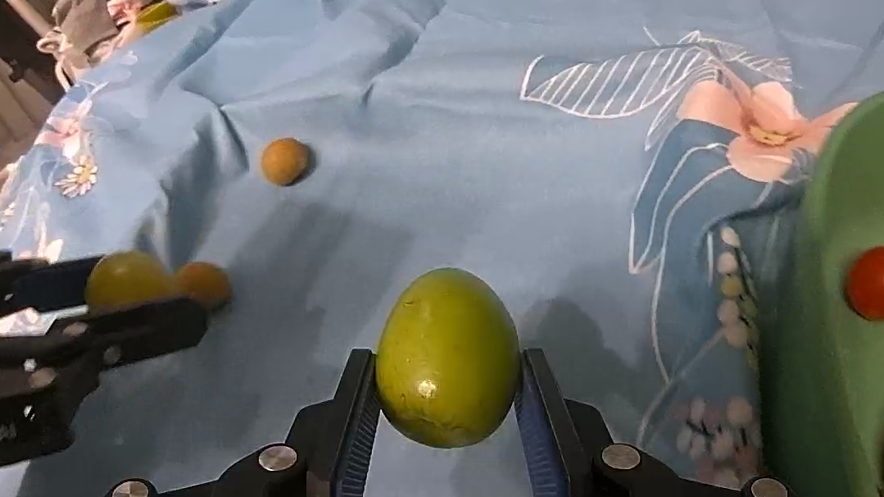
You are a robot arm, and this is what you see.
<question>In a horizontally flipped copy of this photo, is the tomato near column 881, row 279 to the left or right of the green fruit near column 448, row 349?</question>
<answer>Left.</answer>
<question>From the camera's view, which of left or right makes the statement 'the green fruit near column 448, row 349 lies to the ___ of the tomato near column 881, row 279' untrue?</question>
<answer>Right.</answer>
